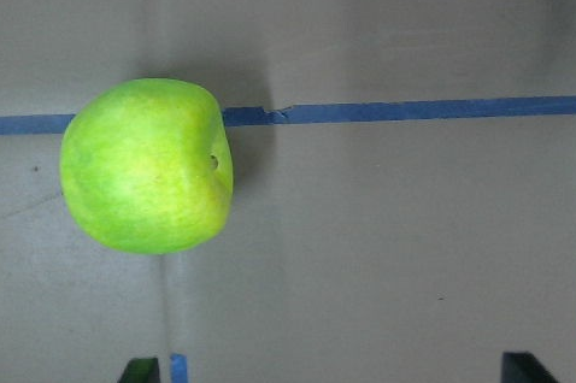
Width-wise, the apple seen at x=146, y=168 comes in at eight centimetres.
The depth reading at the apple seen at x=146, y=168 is twenty-three centimetres.
